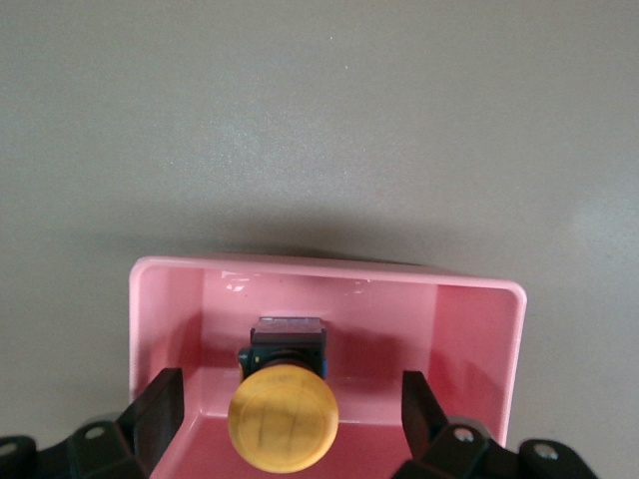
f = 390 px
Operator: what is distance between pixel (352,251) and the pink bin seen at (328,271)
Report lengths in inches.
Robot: 2.6 inches or so.
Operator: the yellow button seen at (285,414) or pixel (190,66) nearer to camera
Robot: Pretty sure it's the yellow button seen at (285,414).
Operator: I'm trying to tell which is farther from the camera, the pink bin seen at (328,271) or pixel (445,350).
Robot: I think pixel (445,350).
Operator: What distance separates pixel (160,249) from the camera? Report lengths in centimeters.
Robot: 20.3 centimeters or so.
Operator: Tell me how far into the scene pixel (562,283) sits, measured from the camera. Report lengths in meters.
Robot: Roughly 0.217 meters.
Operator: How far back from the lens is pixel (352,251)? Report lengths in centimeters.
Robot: I'd estimate 20.9 centimeters.
